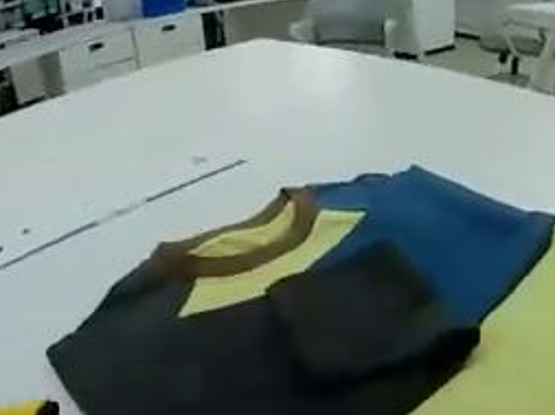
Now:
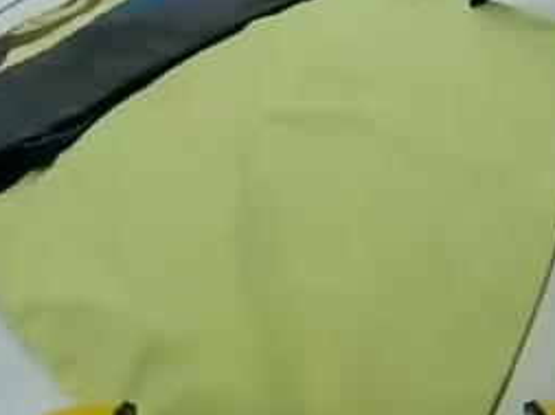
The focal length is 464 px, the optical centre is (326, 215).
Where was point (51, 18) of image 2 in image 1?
[247, 241]
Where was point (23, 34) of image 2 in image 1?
[213, 257]
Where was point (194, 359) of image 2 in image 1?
out of view
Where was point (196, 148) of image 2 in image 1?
out of view
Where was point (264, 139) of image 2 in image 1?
out of view
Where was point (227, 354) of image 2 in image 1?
out of view
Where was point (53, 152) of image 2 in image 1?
out of view
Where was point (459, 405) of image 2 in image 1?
out of view
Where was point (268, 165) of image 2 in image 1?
out of view
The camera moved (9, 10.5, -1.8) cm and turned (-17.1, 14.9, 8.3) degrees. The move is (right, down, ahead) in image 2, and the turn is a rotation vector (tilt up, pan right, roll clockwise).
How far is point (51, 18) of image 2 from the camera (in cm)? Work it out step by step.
Match in image 1: (247, 241)
Lens distortion: too large to triangulate
Depth ≈ 31.8 cm
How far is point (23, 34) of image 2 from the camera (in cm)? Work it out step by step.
Match in image 1: (213, 257)
Lens distortion: too large to triangulate
Depth ≈ 29.8 cm
